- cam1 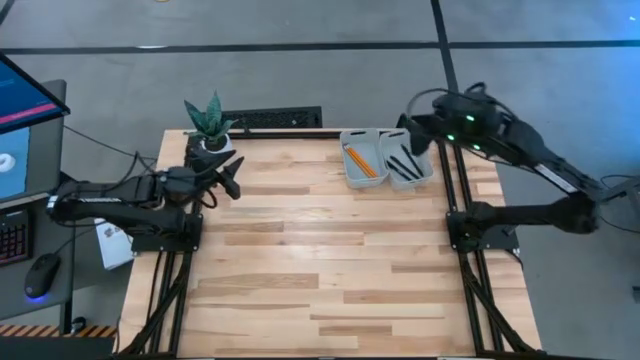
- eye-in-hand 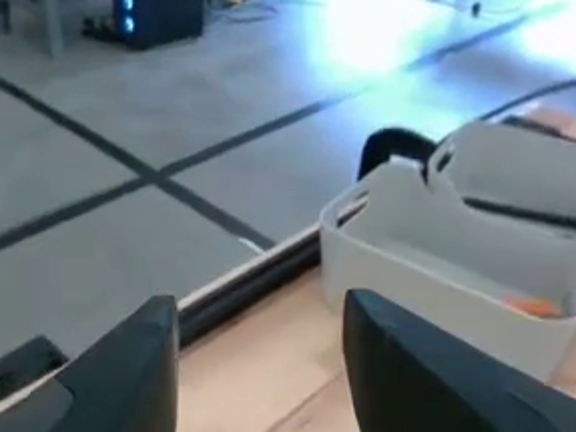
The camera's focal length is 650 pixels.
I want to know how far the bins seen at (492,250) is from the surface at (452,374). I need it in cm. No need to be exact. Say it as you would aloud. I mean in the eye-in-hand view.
Fifty-three centimetres.
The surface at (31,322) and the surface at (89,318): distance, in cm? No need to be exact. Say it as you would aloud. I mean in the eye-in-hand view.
Fifteen centimetres.
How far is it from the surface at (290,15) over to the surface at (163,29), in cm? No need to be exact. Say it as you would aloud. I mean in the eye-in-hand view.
Eighty-nine centimetres.
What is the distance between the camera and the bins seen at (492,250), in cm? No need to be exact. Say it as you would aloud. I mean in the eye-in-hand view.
Fifty-eight centimetres.
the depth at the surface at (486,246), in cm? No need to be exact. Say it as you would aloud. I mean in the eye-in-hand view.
Fifty-nine centimetres.
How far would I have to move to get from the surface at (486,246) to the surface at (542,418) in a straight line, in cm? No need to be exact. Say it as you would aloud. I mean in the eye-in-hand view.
Fifty-four centimetres.
